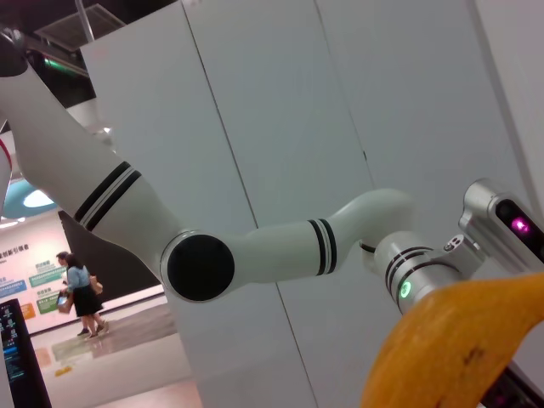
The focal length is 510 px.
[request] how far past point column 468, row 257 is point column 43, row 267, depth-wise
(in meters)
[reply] Approx. 5.53 metres.
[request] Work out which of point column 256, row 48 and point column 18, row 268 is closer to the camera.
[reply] Point column 256, row 48.
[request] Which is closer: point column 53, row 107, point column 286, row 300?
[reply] Point column 53, row 107.
